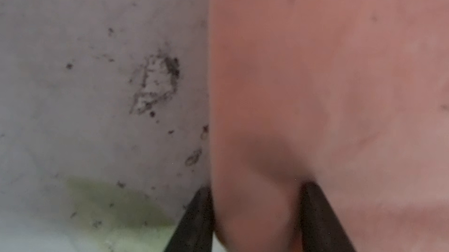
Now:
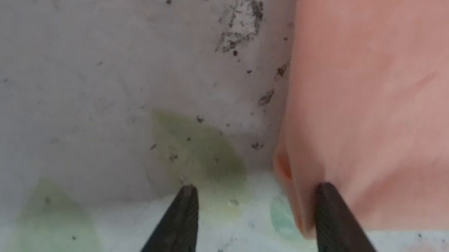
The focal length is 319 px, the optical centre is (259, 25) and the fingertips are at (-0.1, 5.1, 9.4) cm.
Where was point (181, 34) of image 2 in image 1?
[88, 98]
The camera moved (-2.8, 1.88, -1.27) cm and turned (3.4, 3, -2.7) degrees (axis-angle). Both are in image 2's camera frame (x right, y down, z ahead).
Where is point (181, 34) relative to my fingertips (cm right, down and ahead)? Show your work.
Match in image 1: (88, 98)
Lens distortion: small
With the camera's turn undone = (88, 98) rotated by (-3.4, -3, 2.7) degrees = (59, 112)
Disparity in x = 59 - 181 = -122 px
Pixels from centre = 59 - 259 = -200 px
Depth = (focal length * move right - pixels from centre * move ahead) / disparity = (319 * (-2.8) - (-200) * (-1.27)) / (-122) = (-893.2 - 254) / (-122) = -1147.2 / (-122) = 9.4 cm
Right of the camera = (x - centre x) * depth / focal length = (181 - 259) * 9.4 / 319 = -2.3 cm
Down from the camera = (y - centre y) * depth / focal length = (34 - 25) * 9.4 / 319 = 0.3 cm
Offset = (right, down, depth) - fingertips = (-2.3, 0.3, 9.4) - (-0.1, 5.1, 9.4) = (-2.2, -4.8, 0.0) cm
Between the fingers? no
